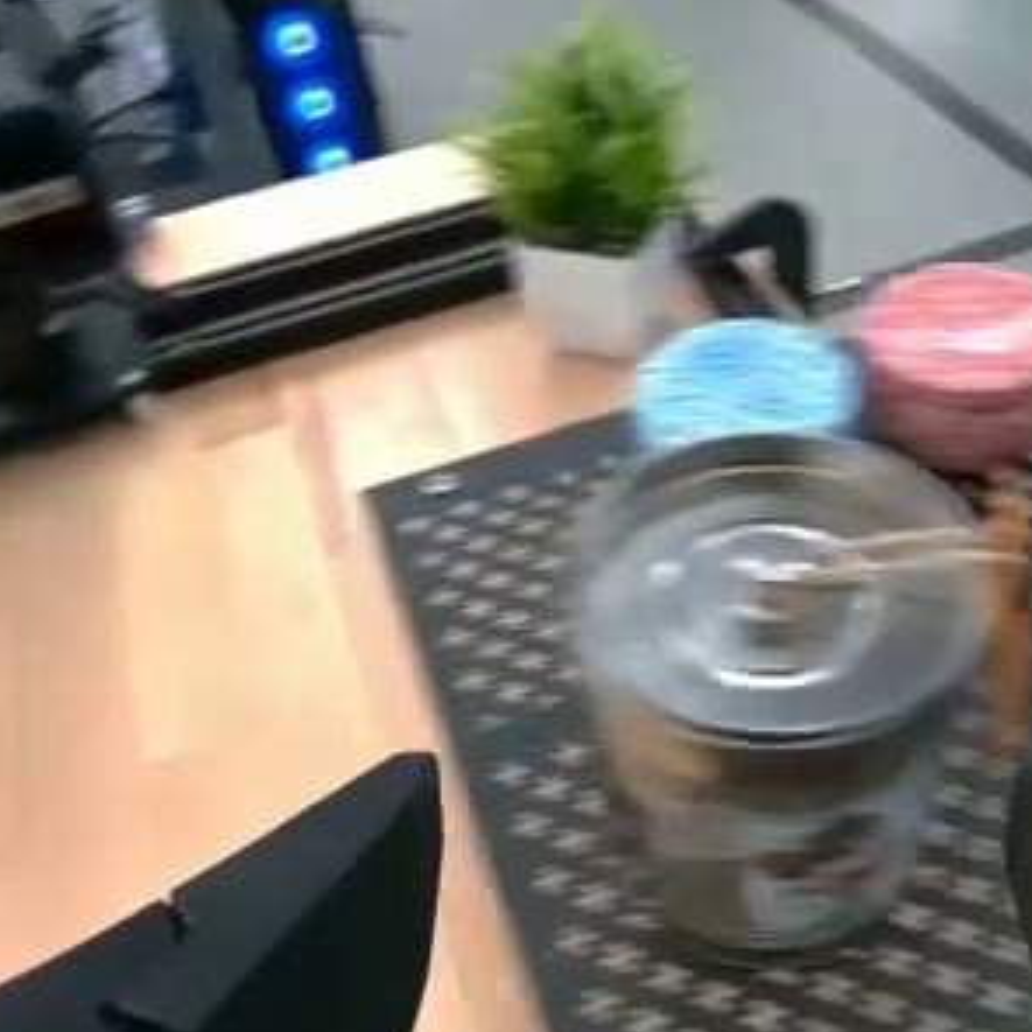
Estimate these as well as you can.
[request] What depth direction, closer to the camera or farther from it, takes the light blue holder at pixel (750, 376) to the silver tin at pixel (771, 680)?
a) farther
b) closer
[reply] b)
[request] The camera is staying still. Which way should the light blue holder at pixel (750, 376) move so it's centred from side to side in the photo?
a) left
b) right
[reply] a)
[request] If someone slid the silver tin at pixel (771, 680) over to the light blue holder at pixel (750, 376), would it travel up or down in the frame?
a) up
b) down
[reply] a)
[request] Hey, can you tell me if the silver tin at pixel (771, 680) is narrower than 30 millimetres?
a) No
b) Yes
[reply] a)
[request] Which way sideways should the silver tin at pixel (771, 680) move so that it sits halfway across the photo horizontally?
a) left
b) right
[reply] a)
